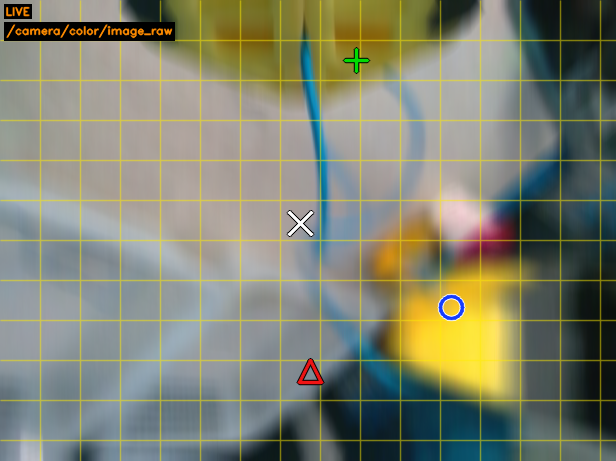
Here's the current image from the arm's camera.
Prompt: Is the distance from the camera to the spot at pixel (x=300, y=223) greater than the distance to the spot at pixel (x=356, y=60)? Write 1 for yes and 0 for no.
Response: 1

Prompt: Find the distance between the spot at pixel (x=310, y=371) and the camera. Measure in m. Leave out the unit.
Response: 0.614

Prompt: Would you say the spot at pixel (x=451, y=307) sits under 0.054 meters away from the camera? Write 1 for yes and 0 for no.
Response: 0

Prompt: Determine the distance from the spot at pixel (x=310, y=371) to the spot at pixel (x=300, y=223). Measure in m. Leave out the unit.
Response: 0.243

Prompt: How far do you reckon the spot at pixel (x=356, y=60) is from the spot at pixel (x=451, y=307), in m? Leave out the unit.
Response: 0.090

